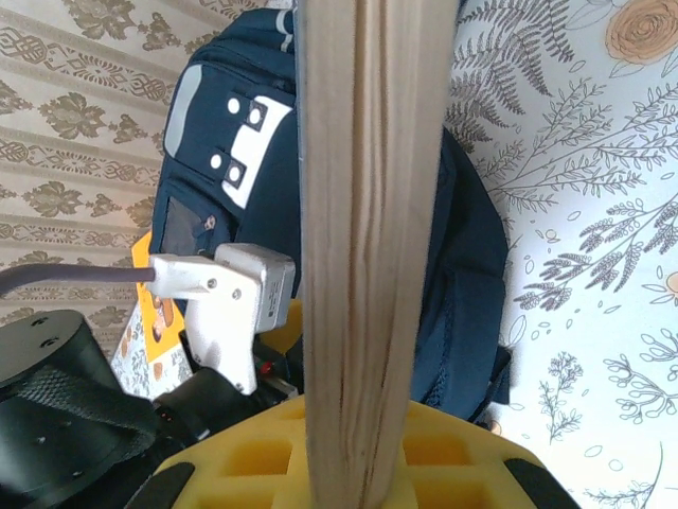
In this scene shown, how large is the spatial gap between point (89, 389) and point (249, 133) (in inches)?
11.73

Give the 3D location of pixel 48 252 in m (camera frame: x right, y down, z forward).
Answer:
(-0.474, -0.002, 0.659)

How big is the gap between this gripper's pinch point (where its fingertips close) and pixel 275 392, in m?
0.15

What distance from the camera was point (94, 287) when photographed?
76.0 centimetres

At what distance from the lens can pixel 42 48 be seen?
46.3 cm

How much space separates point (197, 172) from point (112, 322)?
555 mm

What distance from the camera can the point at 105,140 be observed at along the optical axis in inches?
22.48

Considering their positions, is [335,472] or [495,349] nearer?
[335,472]

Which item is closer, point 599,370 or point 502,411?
point 599,370

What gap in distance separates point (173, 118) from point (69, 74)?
14.7 centimetres

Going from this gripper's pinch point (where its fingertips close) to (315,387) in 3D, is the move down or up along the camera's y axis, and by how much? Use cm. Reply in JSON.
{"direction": "up", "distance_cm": 1.8}

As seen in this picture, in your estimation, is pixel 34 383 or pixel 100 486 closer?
pixel 34 383

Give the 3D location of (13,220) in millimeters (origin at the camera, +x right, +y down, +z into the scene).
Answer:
(-478, -50, 594)

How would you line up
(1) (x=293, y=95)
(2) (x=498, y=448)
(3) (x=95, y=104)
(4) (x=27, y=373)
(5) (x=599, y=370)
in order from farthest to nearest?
(3) (x=95, y=104), (1) (x=293, y=95), (5) (x=599, y=370), (4) (x=27, y=373), (2) (x=498, y=448)

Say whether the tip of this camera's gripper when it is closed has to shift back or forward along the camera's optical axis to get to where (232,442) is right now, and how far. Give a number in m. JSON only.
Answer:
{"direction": "back", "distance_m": 0.022}

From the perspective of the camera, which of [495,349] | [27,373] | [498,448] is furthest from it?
[495,349]

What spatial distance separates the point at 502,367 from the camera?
26.3 centimetres

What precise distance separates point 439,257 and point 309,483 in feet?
0.70

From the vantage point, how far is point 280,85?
1.246ft

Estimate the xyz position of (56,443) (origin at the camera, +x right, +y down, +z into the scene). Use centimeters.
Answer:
(-10.7, 7.1, 15.4)

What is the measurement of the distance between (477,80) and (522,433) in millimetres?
239

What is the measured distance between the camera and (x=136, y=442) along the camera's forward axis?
182mm

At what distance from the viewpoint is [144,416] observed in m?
0.19

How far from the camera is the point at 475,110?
11.53 inches

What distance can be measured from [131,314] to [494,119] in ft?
2.61

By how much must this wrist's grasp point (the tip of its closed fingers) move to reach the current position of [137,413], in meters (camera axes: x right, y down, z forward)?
(-0.093, 0.035, 0.090)

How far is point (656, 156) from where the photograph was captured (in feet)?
0.70
